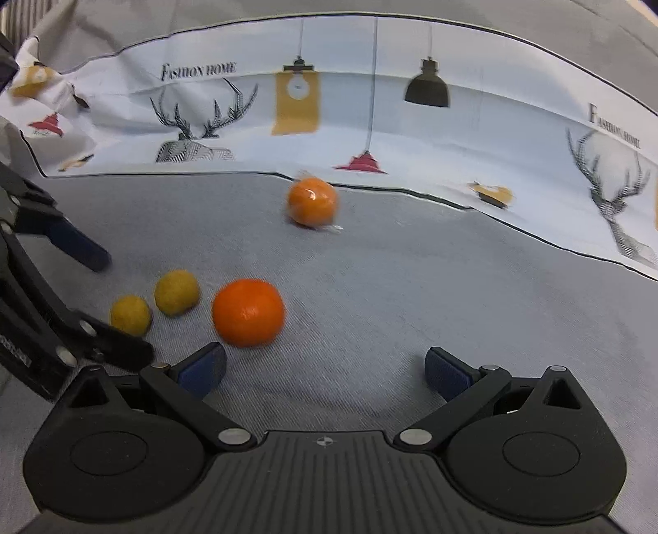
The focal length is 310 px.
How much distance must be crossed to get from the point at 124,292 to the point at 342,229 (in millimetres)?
166

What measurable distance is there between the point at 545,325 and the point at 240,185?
0.944ft

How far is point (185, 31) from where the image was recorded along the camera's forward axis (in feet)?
1.044

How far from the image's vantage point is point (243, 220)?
242mm

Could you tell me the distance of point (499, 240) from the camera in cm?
23.3

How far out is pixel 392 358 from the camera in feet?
0.494

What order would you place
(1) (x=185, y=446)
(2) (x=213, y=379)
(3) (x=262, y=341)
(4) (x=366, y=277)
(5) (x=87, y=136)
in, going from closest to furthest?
(1) (x=185, y=446), (2) (x=213, y=379), (3) (x=262, y=341), (4) (x=366, y=277), (5) (x=87, y=136)

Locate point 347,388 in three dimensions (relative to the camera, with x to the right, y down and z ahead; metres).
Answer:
(0.010, 0.053, 0.138)

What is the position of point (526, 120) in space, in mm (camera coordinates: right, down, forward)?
(254, -198, 294)

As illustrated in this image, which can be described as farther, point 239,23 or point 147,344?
point 239,23

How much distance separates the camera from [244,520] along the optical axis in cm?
3.5

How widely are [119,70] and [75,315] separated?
1.694ft

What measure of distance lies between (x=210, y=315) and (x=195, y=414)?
0.111 metres

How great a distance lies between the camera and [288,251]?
0.213 m

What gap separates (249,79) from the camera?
13.81 inches

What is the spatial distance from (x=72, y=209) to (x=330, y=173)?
30.3 cm

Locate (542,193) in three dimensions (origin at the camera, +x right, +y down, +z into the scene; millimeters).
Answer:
(265, -101, 302)

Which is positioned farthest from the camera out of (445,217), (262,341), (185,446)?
(445,217)

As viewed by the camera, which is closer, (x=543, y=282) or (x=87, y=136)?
(x=543, y=282)

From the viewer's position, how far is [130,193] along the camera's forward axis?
283 mm

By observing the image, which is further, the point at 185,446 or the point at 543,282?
the point at 543,282

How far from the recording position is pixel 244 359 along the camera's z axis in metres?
0.147

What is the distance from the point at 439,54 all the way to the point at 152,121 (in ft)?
1.413
